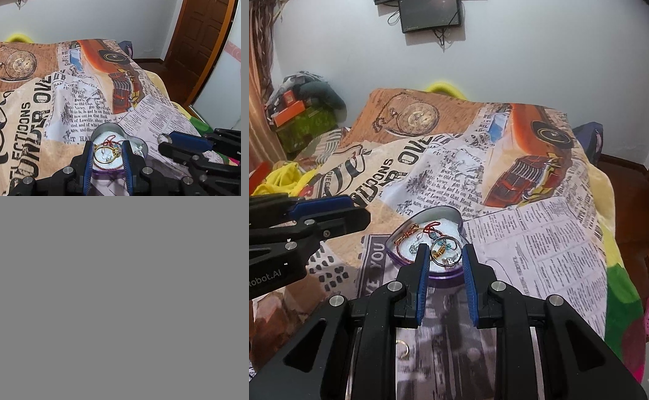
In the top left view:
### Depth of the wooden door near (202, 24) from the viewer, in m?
The wooden door near (202, 24) sits about 1.40 metres away.

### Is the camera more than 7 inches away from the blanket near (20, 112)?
yep

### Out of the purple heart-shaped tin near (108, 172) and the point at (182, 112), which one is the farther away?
That would be the point at (182, 112).

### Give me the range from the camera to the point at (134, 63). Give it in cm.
Somewhere near 61 centimetres.

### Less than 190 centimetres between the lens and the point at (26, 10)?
yep

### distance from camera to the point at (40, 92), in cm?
Depth: 27 centimetres.

